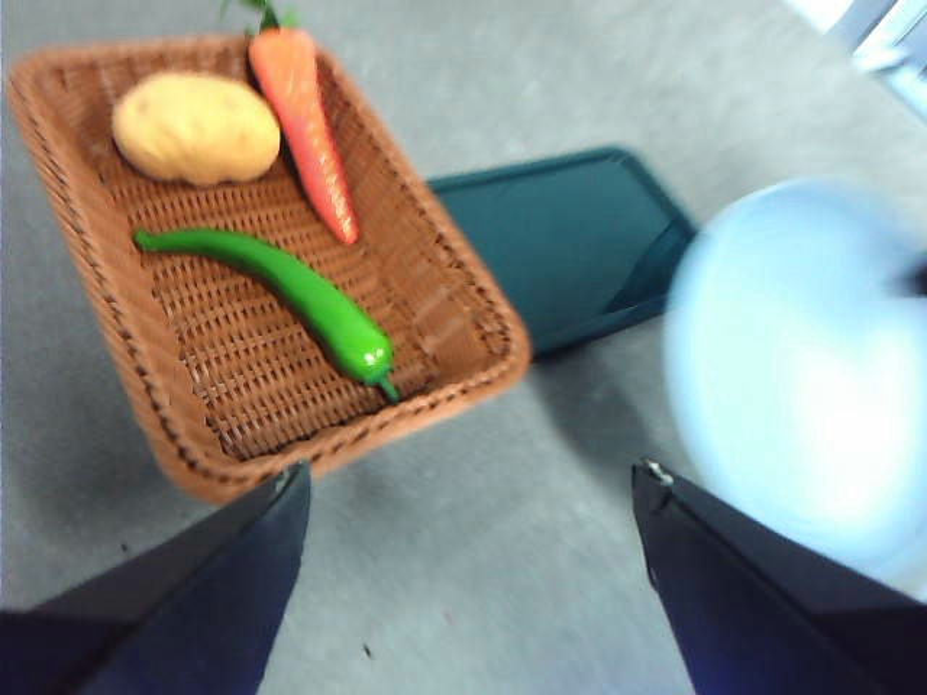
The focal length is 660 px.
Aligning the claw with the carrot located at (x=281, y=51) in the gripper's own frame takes 11.7 cm left and 10.0 cm up.
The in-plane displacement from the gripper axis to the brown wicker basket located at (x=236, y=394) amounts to 12.5 cm left and 7.3 cm down.
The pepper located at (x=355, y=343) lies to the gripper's left.
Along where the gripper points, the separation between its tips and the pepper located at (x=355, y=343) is 21.4 cm.
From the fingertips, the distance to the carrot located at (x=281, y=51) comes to 36.0 cm.
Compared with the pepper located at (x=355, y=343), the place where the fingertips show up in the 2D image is lower.
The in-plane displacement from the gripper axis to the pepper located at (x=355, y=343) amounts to 6.3 cm left and 4.9 cm down.
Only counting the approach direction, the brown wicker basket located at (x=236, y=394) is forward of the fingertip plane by 20.2 cm.
